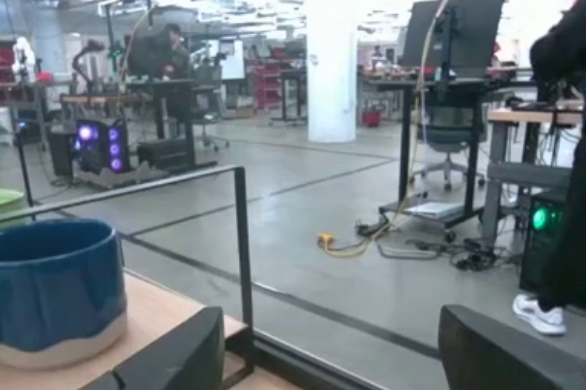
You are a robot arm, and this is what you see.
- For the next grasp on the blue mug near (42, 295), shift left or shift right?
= left
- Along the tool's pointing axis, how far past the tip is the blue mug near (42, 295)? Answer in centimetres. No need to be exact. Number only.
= 21
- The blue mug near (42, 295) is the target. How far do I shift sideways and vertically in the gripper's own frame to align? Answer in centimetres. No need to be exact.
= 18 to the left, then 10 down
